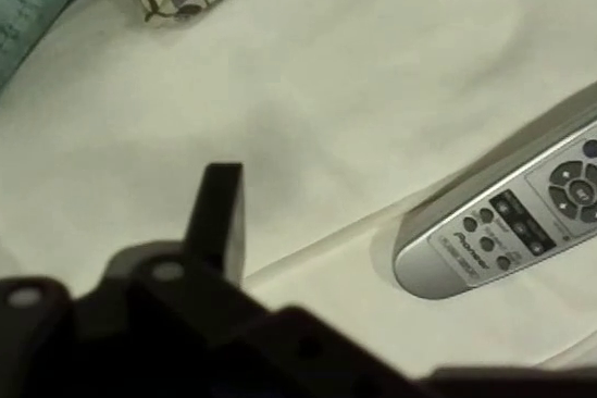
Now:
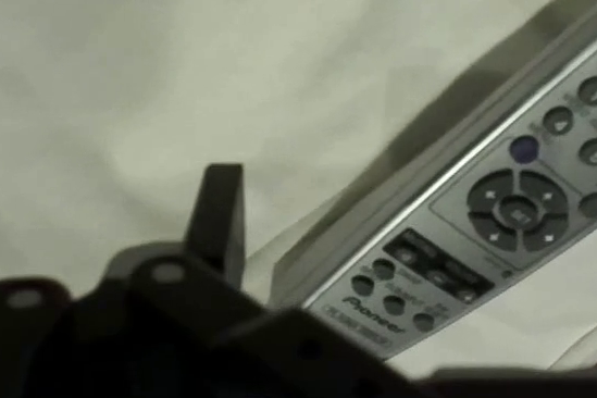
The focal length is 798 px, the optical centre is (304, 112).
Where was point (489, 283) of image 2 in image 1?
[553, 242]
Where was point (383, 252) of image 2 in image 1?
[488, 203]
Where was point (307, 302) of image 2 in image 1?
[424, 236]
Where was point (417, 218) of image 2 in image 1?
[515, 183]
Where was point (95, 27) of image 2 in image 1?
[323, 34]
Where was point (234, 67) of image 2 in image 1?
[409, 76]
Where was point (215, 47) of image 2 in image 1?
[400, 60]
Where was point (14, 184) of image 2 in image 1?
[243, 127]
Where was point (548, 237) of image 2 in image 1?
out of view
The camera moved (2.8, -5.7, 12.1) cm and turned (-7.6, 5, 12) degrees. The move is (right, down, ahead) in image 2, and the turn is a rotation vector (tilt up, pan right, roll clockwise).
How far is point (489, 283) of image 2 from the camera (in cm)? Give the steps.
In image 1: (553, 242)
Lens distortion: small
Without the rotation = (553, 242) rotated by (7.6, -5, -12) degrees = (487, 88)
Disparity in y = 88 - 283 = -195 px
Pixels from centre = 88 - 112 = -24 px
Depth = (focal length · move down - pixels from centre · move ahead) / disparity = (798 · (-5.7) - (-24) · 12.1) / (-195) = (-4548.6 - (-290.4)) / (-195) = -4258.2 / (-195) = 21.8 cm
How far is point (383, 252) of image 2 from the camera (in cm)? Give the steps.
In image 1: (488, 203)
Lens distortion: small
Without the rotation = (488, 203) rotated by (7.6, -5, -12) degrees = (419, 65)
Disparity in y = 65 - 252 = -187 px
Pixels from centre = 65 - 112 = -47 px
Depth = (focal length · move down - pixels from centre · move ahead) / disparity = (798 · (-5.7) - (-47) · 12.1) / (-187) = (-4548.6 - (-568.7)) / (-187) = -3979.9 / (-187) = 21.3 cm
